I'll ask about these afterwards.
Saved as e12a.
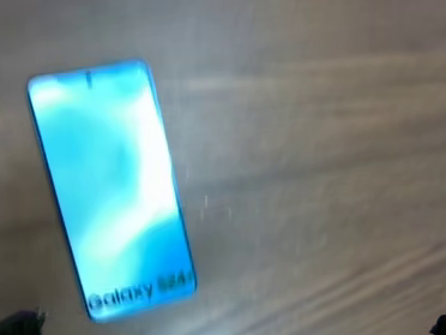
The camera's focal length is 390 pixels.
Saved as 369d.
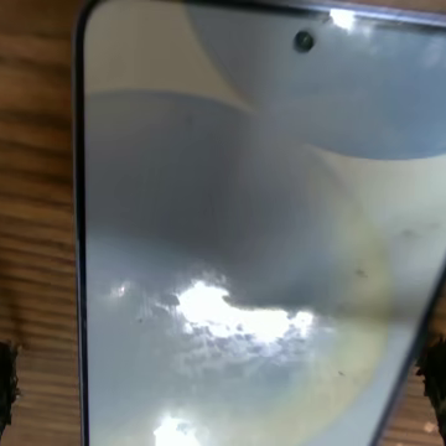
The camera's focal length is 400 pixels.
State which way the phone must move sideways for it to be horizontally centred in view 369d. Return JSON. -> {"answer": "left"}
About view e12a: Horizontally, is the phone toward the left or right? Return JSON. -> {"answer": "left"}
